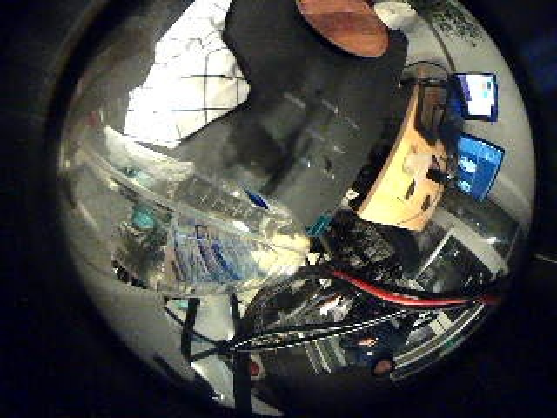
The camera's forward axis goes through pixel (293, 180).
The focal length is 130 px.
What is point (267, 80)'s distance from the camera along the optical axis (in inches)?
8.36

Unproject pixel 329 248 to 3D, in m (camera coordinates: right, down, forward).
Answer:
(0.231, 0.513, 0.844)

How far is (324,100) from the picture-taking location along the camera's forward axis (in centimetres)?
25.5

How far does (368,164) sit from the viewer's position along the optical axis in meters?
1.225

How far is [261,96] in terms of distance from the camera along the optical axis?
0.221m

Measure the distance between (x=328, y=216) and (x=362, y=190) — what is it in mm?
562

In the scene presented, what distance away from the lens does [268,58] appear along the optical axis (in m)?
0.195

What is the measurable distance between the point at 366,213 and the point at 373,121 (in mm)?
327

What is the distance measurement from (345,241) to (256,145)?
1475 mm

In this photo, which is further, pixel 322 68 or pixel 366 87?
pixel 366 87

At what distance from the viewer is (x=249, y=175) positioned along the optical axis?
0.269 meters

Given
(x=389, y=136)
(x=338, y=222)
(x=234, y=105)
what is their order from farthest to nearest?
(x=338, y=222)
(x=389, y=136)
(x=234, y=105)

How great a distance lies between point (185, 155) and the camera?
0.702ft

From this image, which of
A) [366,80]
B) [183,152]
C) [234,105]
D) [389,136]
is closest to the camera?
[234,105]

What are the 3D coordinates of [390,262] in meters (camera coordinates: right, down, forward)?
(0.713, 0.655, 0.738)

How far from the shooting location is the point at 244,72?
0.636 ft

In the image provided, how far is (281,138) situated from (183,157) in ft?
0.696

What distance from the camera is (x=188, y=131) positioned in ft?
0.575

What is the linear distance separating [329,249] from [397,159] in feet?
2.425

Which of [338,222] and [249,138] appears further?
[338,222]

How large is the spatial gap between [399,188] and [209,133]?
67.5 centimetres

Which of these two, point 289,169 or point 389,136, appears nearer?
point 289,169

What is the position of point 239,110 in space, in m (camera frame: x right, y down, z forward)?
(-0.111, -0.125, 0.219)
